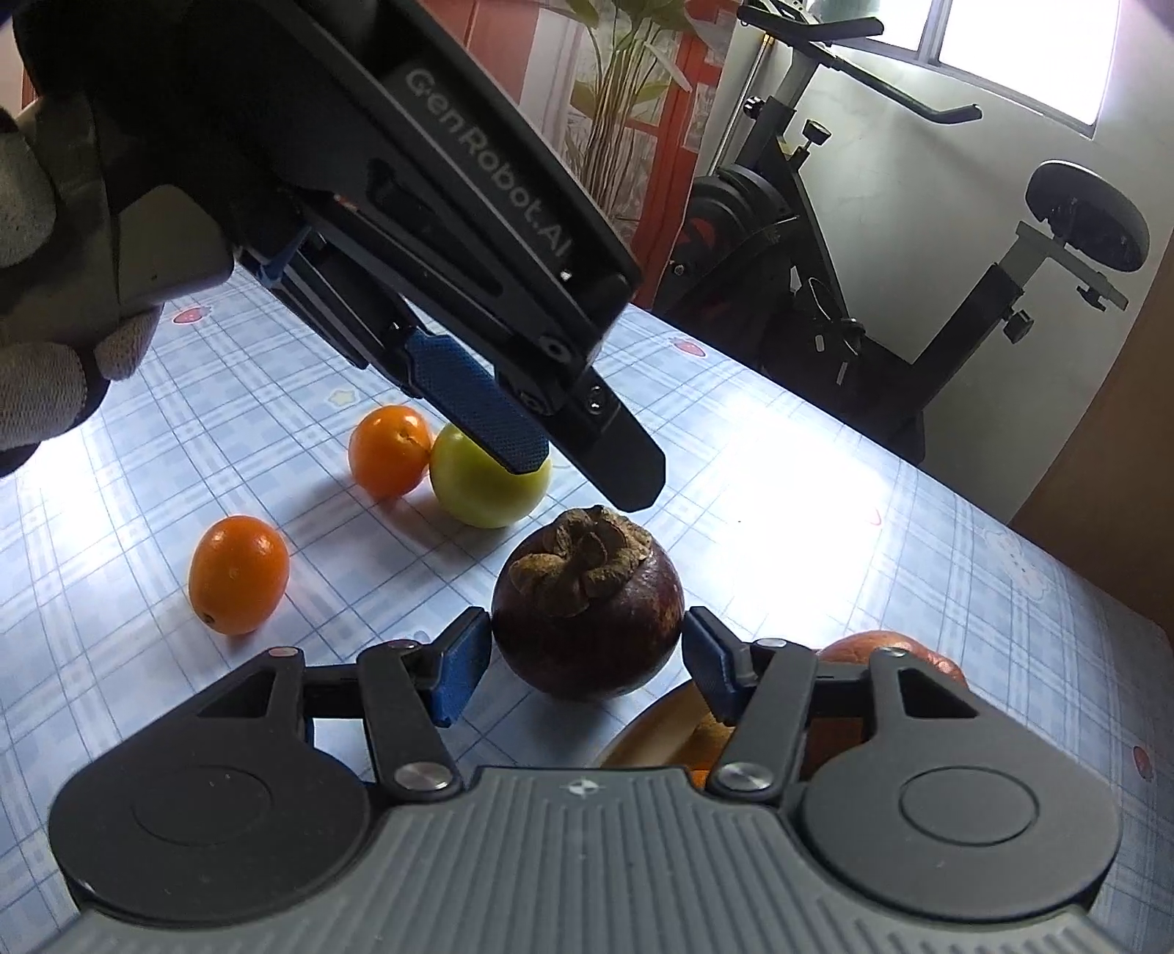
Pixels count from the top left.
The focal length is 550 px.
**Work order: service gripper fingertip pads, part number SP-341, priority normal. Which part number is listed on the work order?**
SP-341

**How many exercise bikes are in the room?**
There is one exercise bike.

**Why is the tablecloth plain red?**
The tablecloth isn't plain red; it's light blue and white with a checked pattern.

**Any idea how wide the dark purple mangosteen seen at (588, 610) is? A rough figure will do.**
47 millimeters

**Of the exercise bike seen at (957, 328) and the dark purple mangosteen seen at (588, 610), which has the smaller depth?**
the dark purple mangosteen

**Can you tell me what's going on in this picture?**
A gripper holds a dark purple fruit above a table with a checked cloth and other fruit, while a second gripper held by a gloved hand reaches in and an exercise bike stands in the background.

